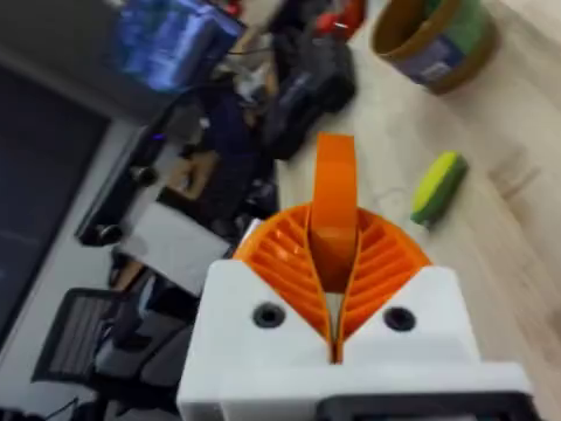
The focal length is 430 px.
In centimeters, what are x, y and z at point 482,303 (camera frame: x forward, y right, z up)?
(38.4, 18.8, -8.7)

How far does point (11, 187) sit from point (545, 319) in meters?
3.062

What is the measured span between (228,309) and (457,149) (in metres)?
0.447

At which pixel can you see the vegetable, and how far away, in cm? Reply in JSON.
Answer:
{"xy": [440, 186], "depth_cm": 46.2}

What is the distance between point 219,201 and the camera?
117.7cm

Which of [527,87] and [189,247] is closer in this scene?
[189,247]

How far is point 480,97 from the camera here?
20.44 inches

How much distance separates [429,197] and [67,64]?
3227 millimetres

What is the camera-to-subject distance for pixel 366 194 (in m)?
0.634

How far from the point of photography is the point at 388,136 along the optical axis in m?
0.653

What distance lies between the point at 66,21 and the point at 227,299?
332.6 cm

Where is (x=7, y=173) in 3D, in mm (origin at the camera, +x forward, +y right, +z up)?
(2788, -1659, 227)

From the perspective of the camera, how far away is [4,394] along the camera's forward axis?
2325mm

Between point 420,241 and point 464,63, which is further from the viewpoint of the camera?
point 464,63

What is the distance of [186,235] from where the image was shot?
1.342 ft

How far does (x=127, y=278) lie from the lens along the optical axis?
2049mm

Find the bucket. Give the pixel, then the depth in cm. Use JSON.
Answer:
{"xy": [434, 42], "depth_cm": 49.8}

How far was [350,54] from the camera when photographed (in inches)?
36.25

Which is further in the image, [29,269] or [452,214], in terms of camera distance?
[29,269]
